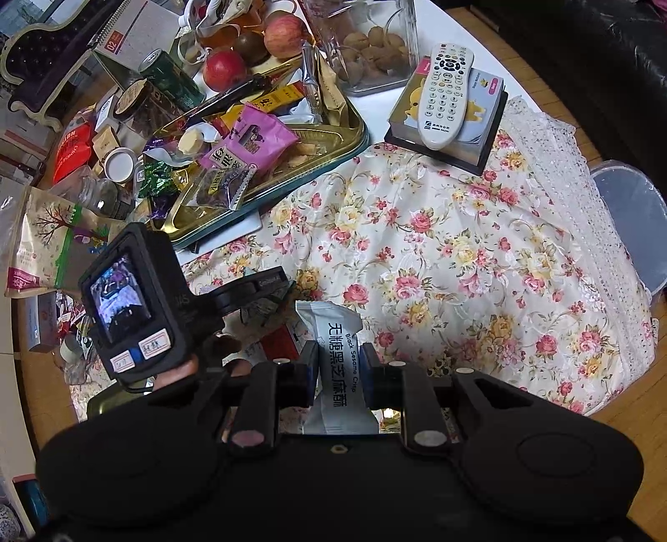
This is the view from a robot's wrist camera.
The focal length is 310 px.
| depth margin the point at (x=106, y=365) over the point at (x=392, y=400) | 8.5 centimeters |
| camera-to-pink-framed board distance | not in the image |
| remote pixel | (x=446, y=91) |
